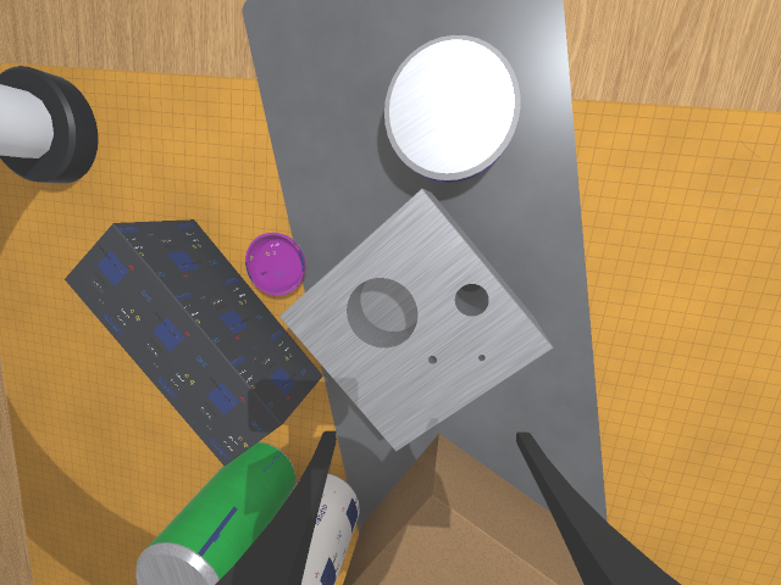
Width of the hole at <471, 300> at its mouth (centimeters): 2.0
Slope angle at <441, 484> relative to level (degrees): 90
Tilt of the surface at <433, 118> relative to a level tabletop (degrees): 0
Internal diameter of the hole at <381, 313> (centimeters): 4.6
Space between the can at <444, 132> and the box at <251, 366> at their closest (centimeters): 16.7
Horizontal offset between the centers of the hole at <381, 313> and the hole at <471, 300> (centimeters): 5.6
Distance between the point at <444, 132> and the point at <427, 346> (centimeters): 13.6
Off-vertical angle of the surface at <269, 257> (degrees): 90
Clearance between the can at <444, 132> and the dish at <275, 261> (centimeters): 10.4
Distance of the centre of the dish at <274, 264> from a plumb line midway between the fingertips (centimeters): 14.2
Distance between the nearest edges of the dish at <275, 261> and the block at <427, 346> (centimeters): 1.4
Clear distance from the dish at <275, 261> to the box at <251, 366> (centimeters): 1.3
